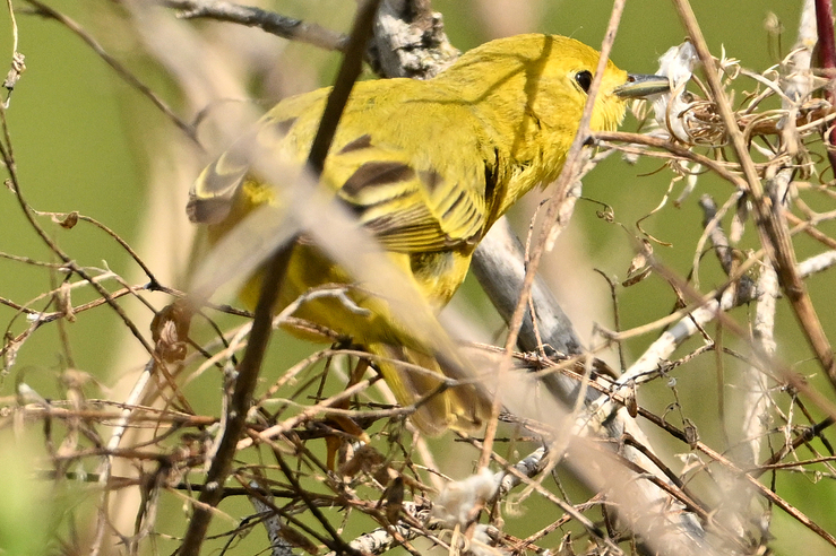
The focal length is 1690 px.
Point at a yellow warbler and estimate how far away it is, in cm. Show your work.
Pixel: (427, 183)
Endpoints: (281, 305), (589, 49)
Size in pixels = √((589 − 281)² + (305 − 49)²) = 400 px
True size ≈ 7.2 cm
Depth = focal length × true size ÷ size in pixels = 1690 × 7.2 ÷ 400 = 30.4 cm
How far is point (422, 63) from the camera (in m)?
0.30
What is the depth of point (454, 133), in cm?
31.6
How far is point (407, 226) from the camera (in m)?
0.29
